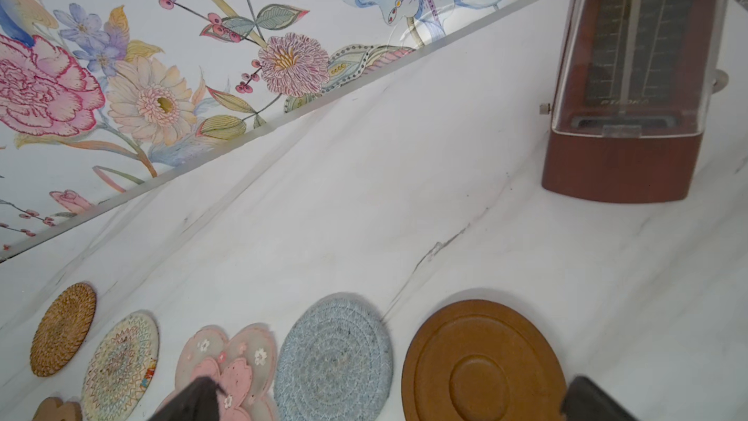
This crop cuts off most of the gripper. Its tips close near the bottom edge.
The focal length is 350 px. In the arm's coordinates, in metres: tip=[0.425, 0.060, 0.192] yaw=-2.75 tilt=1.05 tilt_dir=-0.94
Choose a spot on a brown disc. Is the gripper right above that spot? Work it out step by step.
Brown disc: pixel (482, 397)
Going straight down, the gripper lands at: (486, 409)
Error right in the image ≈ -0.002 m
Error up in the image ≈ 0.006 m
Image right, in the arm's axes = (cos(yaw), sin(yaw)) = (cos(-2.75), sin(-2.75)) = (-0.924, -0.382)
Image up, in the arm's axes = (-sin(yaw), cos(yaw)) = (0.382, -0.924)
Move = error right × image right + error up × image up = -0.002 × (-0.924, -0.382) + 0.006 × (0.382, -0.924) = (0.004, -0.005) m
Target = tip + move = (0.425, 0.060) + (0.004, -0.005) = (0.429, 0.055) m
Length of the move = √(0.004² + (-0.005)²) = 0.006 m
Lined up (within 0.02 m)? 0.006 < 0.02, so yes
